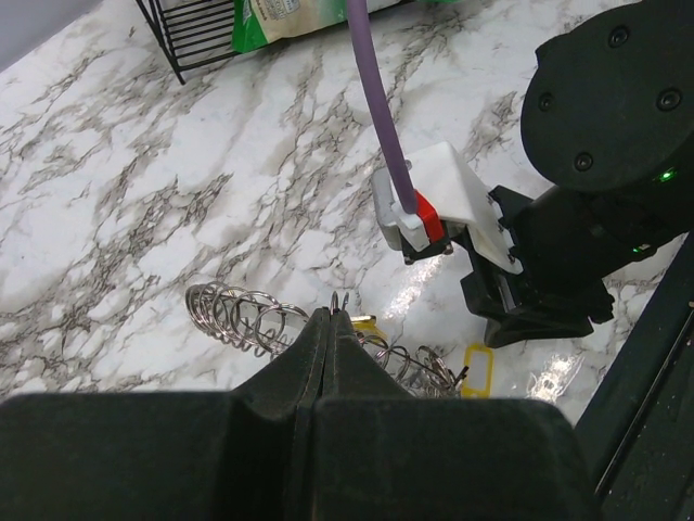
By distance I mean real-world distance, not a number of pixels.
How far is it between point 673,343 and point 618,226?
21.8cm

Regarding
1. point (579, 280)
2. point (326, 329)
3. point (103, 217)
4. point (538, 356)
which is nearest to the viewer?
point (326, 329)

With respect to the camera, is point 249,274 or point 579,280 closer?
point 579,280

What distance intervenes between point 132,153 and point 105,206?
65mm

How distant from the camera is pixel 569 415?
12.77 inches

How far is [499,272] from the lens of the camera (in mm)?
225

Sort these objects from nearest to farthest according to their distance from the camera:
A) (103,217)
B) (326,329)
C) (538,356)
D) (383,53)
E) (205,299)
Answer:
(326,329) < (538,356) < (205,299) < (103,217) < (383,53)

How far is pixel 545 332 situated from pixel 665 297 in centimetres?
15.0

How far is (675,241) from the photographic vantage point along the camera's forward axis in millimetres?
374

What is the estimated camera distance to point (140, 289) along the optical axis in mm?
383

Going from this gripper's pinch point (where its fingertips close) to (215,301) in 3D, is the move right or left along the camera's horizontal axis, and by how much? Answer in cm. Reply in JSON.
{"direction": "left", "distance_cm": 10.8}

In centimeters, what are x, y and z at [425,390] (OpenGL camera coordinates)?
(6.0, -9.8, -33.5)

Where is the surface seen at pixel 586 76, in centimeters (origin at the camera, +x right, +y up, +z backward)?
(7.8, 6.2, -13.8)

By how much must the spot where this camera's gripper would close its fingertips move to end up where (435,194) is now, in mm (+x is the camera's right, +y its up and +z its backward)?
(46, 52, -49)

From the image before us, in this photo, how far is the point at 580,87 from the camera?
0.14 m

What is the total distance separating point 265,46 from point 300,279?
29.3 cm

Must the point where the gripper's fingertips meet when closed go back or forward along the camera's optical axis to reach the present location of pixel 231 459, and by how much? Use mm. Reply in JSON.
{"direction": "back", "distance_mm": 111}

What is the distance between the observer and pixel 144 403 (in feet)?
0.11

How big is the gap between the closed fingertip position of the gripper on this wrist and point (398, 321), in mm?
217

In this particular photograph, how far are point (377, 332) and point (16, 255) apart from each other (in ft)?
1.16

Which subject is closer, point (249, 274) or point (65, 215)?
point (249, 274)

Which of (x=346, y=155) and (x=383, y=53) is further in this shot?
(x=383, y=53)

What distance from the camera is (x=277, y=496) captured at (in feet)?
0.18

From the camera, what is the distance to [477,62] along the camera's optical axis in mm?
465

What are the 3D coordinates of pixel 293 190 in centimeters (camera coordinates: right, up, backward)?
(-5.5, 7.3, -41.4)

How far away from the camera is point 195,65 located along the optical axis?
0.47 m

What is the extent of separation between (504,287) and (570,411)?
0.559 ft
